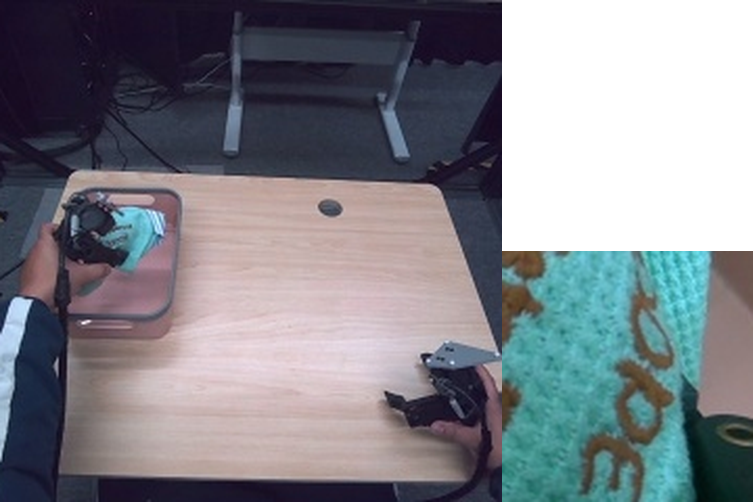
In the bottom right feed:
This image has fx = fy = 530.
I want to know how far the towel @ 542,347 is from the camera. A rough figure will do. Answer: 64 millimetres
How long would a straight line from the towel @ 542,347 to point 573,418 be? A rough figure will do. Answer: 10 millimetres
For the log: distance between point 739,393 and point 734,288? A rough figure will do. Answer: 40 millimetres
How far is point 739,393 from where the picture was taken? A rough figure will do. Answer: 214 millimetres
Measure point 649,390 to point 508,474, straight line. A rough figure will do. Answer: 22 millimetres
